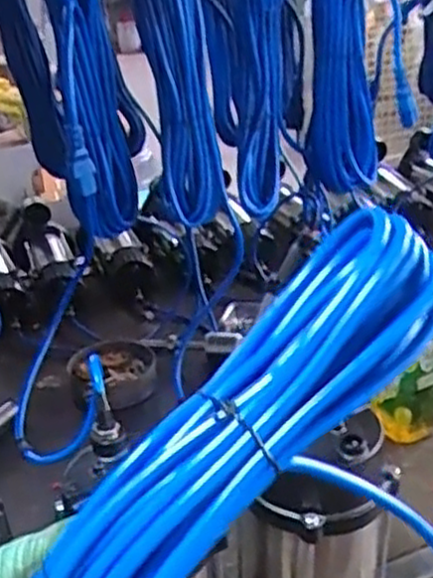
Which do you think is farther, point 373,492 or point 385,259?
point 373,492

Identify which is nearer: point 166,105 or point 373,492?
point 373,492

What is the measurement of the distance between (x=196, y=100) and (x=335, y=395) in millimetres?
492

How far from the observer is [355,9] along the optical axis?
0.810 meters

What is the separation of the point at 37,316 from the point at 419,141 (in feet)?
2.900

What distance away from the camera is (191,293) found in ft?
4.336

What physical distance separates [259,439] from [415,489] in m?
0.658

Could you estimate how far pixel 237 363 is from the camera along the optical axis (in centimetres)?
33.9

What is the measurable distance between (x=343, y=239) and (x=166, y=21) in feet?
1.564

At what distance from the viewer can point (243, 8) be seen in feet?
2.603

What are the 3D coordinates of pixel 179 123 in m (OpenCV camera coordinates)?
(-0.037, -0.164, 0.748)

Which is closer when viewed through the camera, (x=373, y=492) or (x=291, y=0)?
(x=373, y=492)

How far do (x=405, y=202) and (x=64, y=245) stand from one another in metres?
0.688

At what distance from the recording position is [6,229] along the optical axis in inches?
71.43

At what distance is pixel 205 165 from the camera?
0.791 meters

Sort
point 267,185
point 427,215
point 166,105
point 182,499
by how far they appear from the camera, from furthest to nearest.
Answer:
point 427,215
point 267,185
point 166,105
point 182,499

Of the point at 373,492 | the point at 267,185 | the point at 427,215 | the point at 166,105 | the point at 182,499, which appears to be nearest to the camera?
the point at 182,499

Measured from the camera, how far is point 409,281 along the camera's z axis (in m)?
0.338

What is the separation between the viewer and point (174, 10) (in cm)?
75.6

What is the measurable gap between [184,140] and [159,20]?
0.388 ft

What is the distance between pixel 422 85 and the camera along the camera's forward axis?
4.152ft

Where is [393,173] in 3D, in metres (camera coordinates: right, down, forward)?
(0.397, -0.259, 1.696)

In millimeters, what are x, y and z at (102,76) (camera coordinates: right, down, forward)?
(-115, -213, 760)
